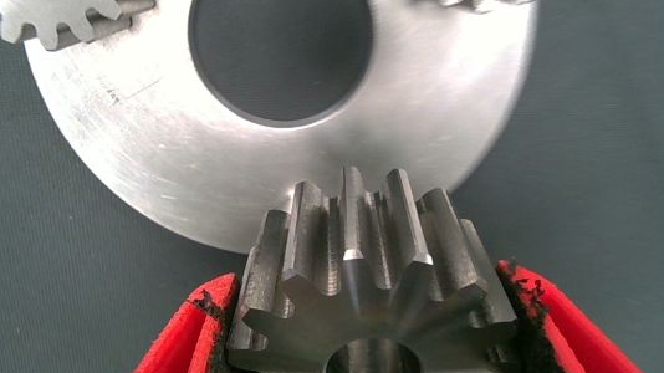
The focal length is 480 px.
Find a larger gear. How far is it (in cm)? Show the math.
Location: (374, 325)
Edge pixels: (236, 313), (514, 313)
Size in the image = 514 - 236 = 278 px
True size ≈ 4.4 cm
Depth = focal length · true size / size in the image = 480 · 4.4 / 278 = 7.6 cm
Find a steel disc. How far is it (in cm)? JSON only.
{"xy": [200, 165], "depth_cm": 14.1}
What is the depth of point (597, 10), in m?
0.137
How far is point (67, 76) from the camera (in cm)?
12.9
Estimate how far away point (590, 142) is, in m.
0.152
